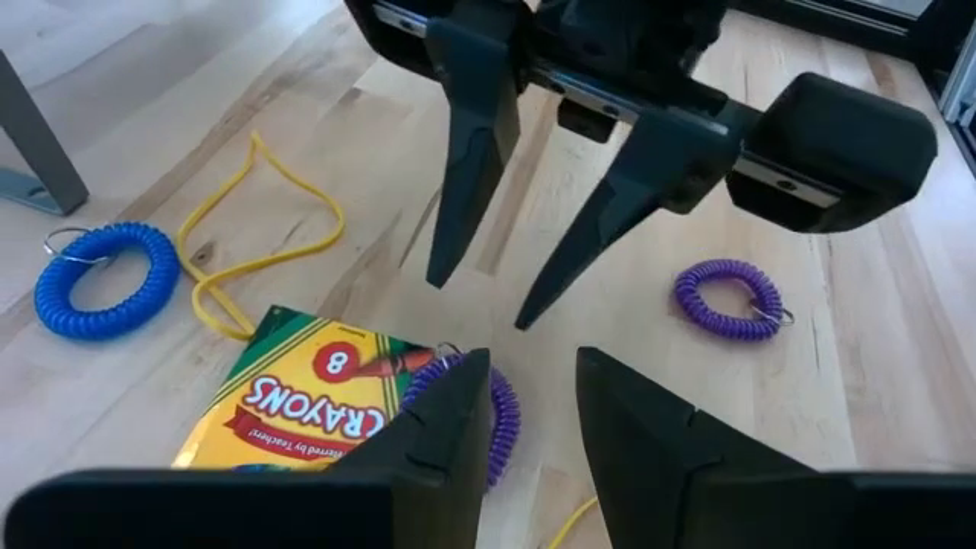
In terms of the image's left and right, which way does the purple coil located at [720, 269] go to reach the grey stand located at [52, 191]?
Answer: left
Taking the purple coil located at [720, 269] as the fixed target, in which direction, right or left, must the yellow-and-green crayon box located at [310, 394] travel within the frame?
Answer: right
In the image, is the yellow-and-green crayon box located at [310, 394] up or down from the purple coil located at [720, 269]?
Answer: down
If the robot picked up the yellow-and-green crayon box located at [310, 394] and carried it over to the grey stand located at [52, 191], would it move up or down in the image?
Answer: up
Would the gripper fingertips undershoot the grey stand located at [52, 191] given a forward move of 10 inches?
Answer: no
